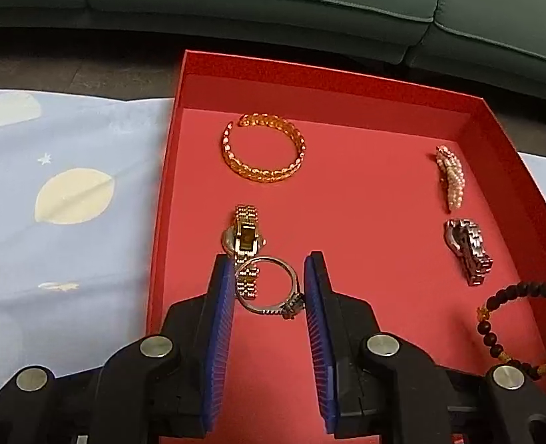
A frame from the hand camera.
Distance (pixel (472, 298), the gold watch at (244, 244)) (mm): 145
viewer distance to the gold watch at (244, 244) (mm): 220
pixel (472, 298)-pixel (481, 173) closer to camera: pixel (472, 298)
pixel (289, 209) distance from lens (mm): 250
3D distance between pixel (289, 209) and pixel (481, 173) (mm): 164
